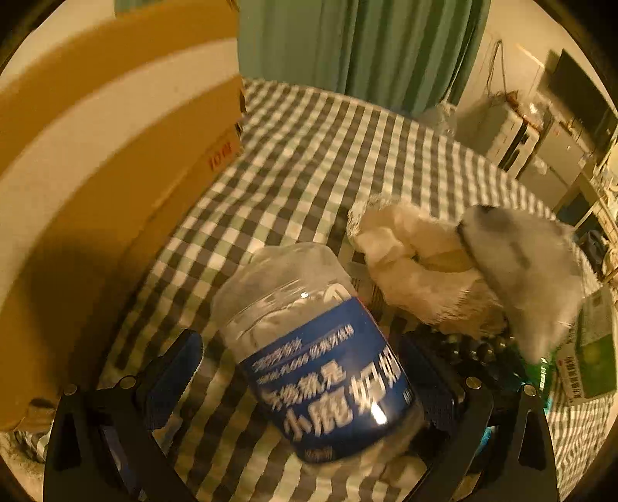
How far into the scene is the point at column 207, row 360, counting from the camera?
The camera's distance to the point at column 207, row 360 comes out to 4.1 inches.
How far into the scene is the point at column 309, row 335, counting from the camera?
The camera's distance to the point at column 309, row 335 comes out to 3.1 inches.
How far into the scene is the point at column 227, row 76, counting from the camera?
The camera's distance to the point at column 227, row 76 comes out to 4.2 inches.
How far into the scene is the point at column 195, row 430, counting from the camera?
The camera's distance to the point at column 195, row 430 comes out to 3.4 inches.
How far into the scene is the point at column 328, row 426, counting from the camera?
The camera's distance to the point at column 328, row 426 comes out to 2.6 inches.
